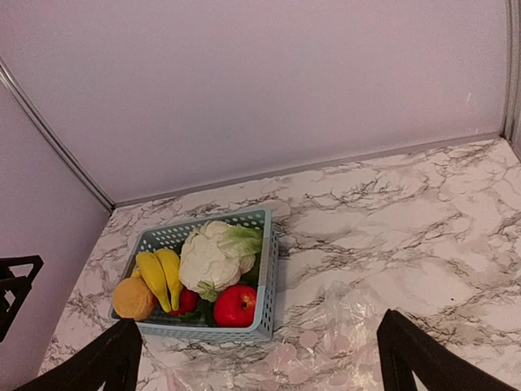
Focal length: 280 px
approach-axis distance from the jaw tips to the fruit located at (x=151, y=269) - 26 centimetres
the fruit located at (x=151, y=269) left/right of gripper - Left
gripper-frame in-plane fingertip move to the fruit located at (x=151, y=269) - 16 centimetres left / 20 centimetres down
